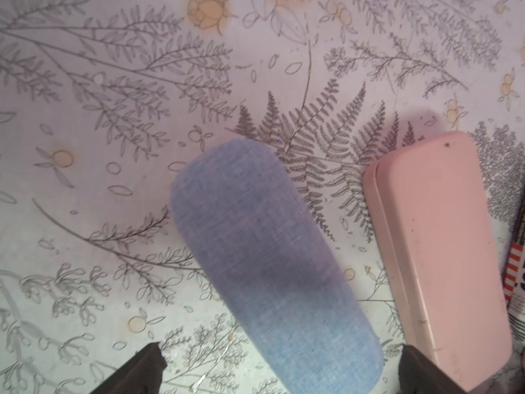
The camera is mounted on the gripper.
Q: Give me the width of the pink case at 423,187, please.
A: 7.1 cm
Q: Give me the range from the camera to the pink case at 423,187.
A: 14.2 cm
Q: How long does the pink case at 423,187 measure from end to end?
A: 16.0 cm
